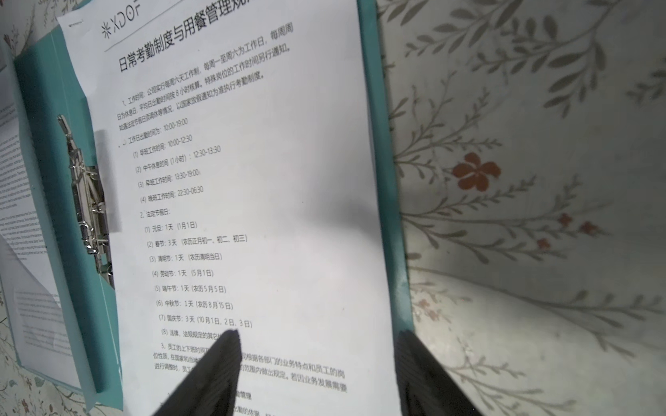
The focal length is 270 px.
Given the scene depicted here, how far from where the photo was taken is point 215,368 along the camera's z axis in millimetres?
75

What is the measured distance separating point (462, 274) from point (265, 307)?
0.104 m

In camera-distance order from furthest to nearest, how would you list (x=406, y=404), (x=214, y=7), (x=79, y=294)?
(x=79, y=294), (x=214, y=7), (x=406, y=404)

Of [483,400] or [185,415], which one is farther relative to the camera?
[483,400]

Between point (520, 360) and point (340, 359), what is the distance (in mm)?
77

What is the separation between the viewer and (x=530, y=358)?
111mm

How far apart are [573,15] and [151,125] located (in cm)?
21.2

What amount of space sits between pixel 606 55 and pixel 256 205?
147mm

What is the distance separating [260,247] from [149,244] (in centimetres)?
9.6

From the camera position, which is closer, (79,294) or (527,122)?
(527,122)

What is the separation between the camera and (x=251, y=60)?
13.2 centimetres

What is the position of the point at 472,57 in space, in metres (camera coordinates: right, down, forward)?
(0.051, -0.052, 0.100)

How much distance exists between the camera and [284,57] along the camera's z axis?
125 millimetres

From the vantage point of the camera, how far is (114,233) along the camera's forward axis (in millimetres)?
199

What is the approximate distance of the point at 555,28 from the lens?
90 mm

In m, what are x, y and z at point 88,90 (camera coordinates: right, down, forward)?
(-0.183, -0.082, 0.187)

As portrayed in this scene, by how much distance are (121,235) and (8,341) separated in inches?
13.46

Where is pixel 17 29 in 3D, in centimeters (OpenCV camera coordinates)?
(-28.6, -15.2, 21.9)

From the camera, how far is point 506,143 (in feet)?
0.332

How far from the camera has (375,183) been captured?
0.119 metres

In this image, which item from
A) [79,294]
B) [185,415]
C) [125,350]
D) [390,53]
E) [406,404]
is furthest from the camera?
[79,294]

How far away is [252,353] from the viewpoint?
0.163 m

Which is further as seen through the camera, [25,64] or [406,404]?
[25,64]
